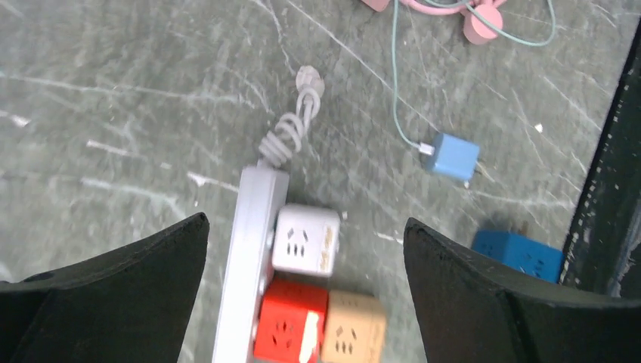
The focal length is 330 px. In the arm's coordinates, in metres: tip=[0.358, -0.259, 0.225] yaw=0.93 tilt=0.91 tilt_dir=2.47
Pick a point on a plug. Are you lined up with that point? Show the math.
Plug: pixel (308, 224)
Going straight down, the gripper lands at: (307, 204)
Gap right in the image ≈ 0.001 m
Gap up in the image ≈ -0.018 m
Image right, in the arm's axes = (cos(yaw), sin(yaw)) = (cos(0.93), sin(0.93)) = (0.598, 0.802)
Image up, in the arm's axes = (-sin(yaw), cos(yaw)) = (-0.802, 0.598)
Move = gap right × image right + gap up × image up = 0.001 × (0.598, 0.802) + (-0.018) × (-0.802, 0.598) = (0.015, -0.010) m
New position = tip + move = (0.358, -0.259) + (0.015, -0.010) = (0.373, -0.269) m
Length of the move = √(0.015² + (-0.010)²) = 0.018 m
Lined up (within 0.02 m)? 0.018 < 0.02, so yes
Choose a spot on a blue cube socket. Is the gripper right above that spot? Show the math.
Blue cube socket: pixel (453, 160)
Going straight down, the gripper lands at: (307, 204)
Gap right in the image ≈ 0.151 m
Gap up in the image ≈ 0.045 m
Image right, in the arm's axes = (cos(yaw), sin(yaw)) = (cos(0.93), sin(0.93)) = (0.598, 0.802)
Image up, in the arm's axes = (-sin(yaw), cos(yaw)) = (-0.802, 0.598)
Move = gap right × image right + gap up × image up = 0.151 × (0.598, 0.802) + 0.045 × (-0.802, 0.598) = (0.054, 0.148) m
New position = tip + move = (0.358, -0.259) + (0.054, 0.148) = (0.412, -0.111) m
Length of the move = √(0.054² + 0.148²) = 0.158 m
Lined up (within 0.02 m)? 0.158 ≥ 0.02, so no
